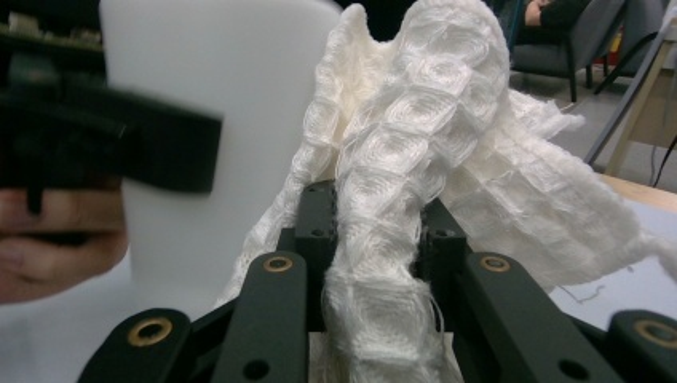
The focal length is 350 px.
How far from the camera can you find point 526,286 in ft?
0.21

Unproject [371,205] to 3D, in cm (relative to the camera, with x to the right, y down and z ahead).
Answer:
(0.8, 0.3, 8.0)

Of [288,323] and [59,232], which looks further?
[59,232]

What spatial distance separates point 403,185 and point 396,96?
27 millimetres

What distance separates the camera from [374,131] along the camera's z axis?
0.09m

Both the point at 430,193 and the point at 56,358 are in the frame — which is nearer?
the point at 430,193

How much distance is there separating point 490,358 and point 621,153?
1.73 m

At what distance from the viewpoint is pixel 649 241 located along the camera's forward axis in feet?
0.34

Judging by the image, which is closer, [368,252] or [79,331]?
[368,252]

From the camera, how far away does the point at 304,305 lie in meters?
0.06

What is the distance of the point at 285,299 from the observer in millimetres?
62

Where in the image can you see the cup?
[222, 88]

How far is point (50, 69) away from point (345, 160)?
113mm

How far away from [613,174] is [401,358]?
1.76 metres

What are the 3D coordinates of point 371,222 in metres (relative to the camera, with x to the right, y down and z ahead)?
(0.008, 0.007, 0.078)

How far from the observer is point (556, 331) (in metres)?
0.06

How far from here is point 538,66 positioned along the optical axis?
9.618 ft

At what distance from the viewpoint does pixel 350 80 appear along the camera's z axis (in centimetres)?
12.8
